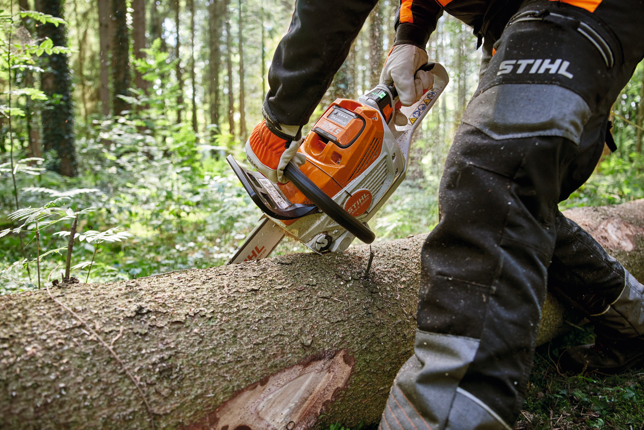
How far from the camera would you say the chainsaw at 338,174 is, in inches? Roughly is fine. 33 inches
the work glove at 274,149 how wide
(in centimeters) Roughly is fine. 10 centimeters
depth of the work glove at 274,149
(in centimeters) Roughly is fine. 71 centimeters
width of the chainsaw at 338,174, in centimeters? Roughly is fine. 24 centimeters
